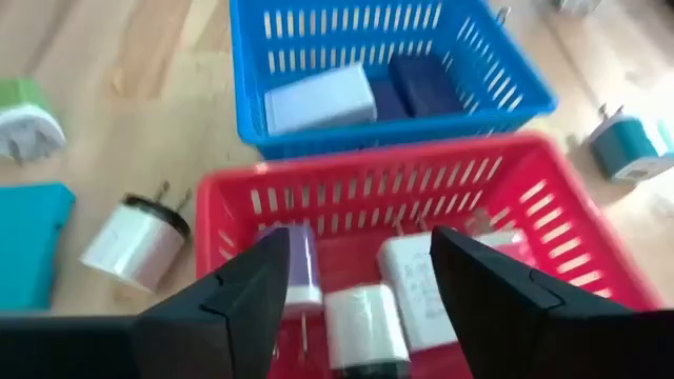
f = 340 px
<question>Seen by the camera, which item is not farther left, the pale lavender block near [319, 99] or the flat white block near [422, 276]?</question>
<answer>the flat white block</answer>
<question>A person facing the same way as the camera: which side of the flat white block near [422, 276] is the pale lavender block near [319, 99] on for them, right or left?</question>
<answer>left</answer>
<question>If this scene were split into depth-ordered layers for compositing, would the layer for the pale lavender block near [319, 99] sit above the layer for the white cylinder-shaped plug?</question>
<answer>no</answer>
